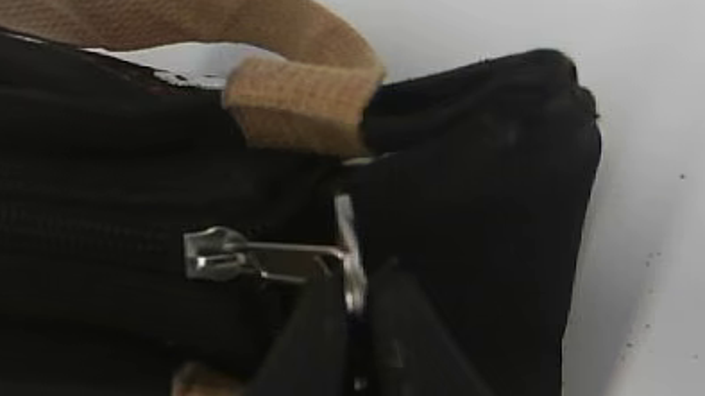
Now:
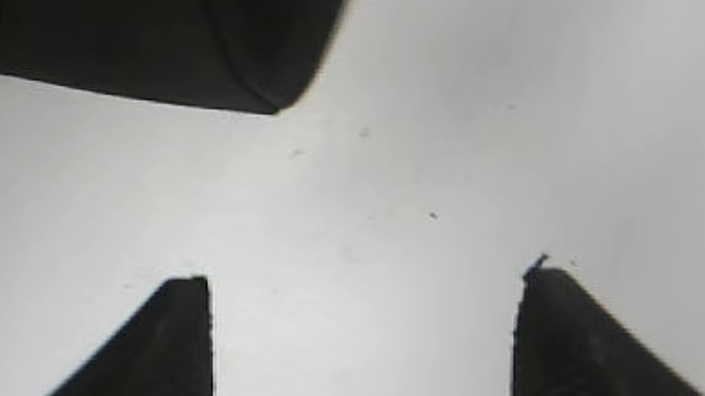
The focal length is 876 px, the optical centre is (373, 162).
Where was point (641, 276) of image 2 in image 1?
out of view
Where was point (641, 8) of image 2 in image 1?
out of view
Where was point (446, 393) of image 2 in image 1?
out of view
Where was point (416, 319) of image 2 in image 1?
out of view
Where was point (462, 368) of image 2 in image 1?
out of view
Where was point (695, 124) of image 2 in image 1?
out of view
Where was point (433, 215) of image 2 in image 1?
out of view
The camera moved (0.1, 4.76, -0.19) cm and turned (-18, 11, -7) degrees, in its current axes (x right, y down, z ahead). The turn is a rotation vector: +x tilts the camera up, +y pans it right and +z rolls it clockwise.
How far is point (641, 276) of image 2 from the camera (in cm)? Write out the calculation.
In image 1: out of view, so can't triangulate
Depth by eye ≈ 31.2 cm
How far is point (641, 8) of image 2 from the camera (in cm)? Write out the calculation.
In image 1: out of view, so can't triangulate
Depth by eye ≈ 30.6 cm
